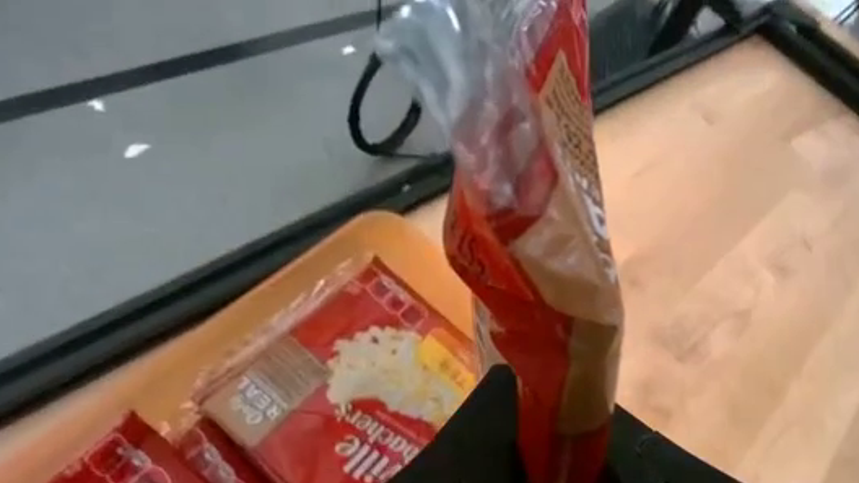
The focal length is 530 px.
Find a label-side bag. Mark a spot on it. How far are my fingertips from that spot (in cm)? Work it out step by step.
Where the fingertips would meet: at (530, 388), depth ≈ 11.0 cm
Label-side bag: at (340, 391), depth ≈ 23.3 cm
Forward = object depth − fingertip depth = 23.3 − 11.0 = 12.3 cm
Right of the fingertips ≈ -7.2 cm
Down from the fingertips ≈ 2.3 cm
Straight-line distance = √(forward² + right² + down²) = √(12.3² + (-7.2)² + 2.3²) = 14.4 cm
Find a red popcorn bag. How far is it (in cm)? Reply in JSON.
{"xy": [488, 54], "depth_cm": 7.2}
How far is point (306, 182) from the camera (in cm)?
137.8
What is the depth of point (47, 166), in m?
1.186
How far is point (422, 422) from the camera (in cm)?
23.7
